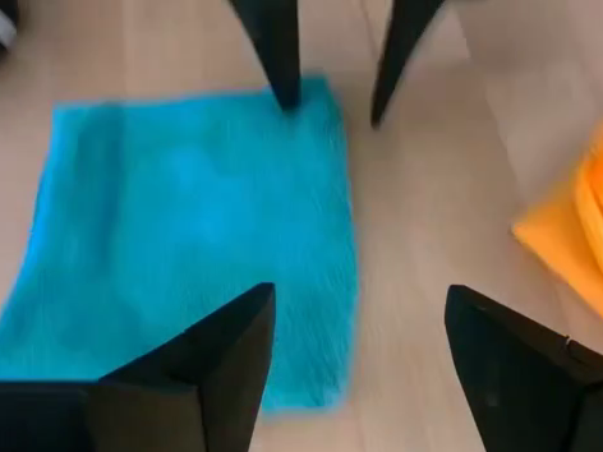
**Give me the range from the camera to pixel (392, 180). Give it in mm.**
About 190 mm from the camera.

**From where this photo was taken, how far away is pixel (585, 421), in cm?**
5.7 cm from the camera.

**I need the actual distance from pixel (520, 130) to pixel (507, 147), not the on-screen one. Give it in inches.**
Best guess: 0.4 in.

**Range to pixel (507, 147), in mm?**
184 mm.

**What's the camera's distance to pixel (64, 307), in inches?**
I'd say 7.3 in.

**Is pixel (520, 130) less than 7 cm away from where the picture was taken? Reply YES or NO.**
NO

